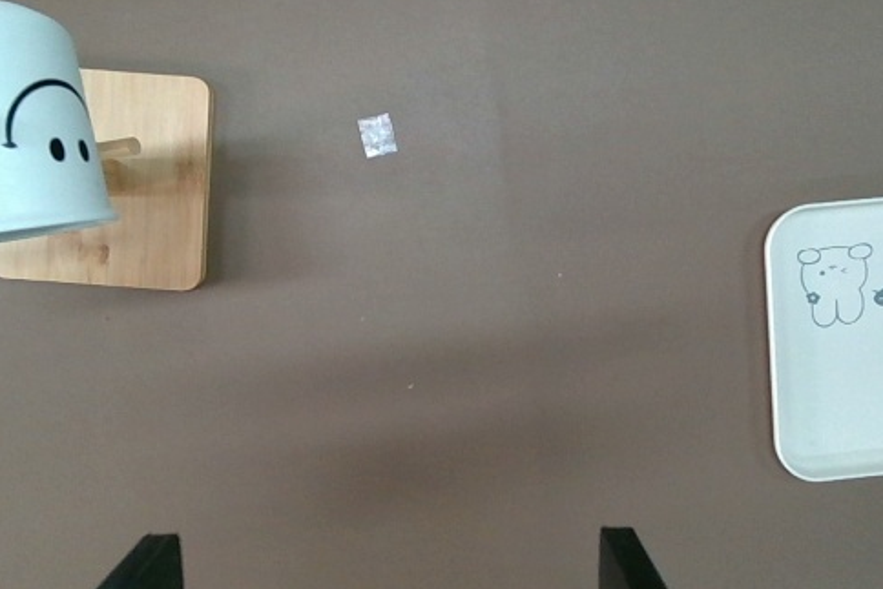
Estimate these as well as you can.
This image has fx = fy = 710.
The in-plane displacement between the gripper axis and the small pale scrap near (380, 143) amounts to 4 centimetres to the left and 13 centimetres up.
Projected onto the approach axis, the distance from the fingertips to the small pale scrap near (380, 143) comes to 38 centimetres.
